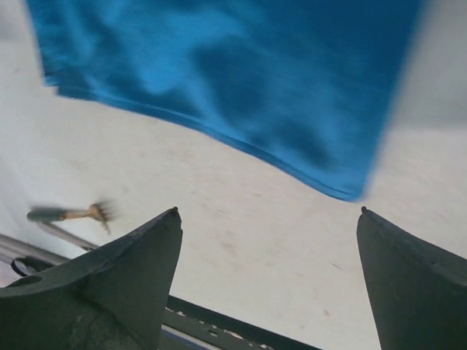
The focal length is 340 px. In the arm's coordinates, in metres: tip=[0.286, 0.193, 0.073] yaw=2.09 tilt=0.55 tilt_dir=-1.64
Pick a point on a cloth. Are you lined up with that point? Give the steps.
Cloth: at (265, 68)
Where the gripper would land: (316, 155)
Gap right in the image ~ -0.034 m
Gap up in the image ~ 0.046 m
Image right, in the arm's axes = (cos(yaw), sin(yaw)) = (cos(2.09), sin(2.09)) = (-0.496, 0.868)
Image up, in the arm's axes = (-sin(yaw), cos(yaw)) = (-0.868, -0.496)
Move = gap right * image right + gap up * image up = -0.034 * (-0.496, 0.868) + 0.046 * (-0.868, -0.496) = (-0.023, -0.052) m
Goal = tip + move = (0.286, 0.193) + (-0.023, -0.052) = (0.263, 0.141) m
Distance to move = sqrt((-0.023)**2 + (-0.052)**2) = 0.057 m
Lined up (within 0.02 m)? 0.057 >= 0.02, so no
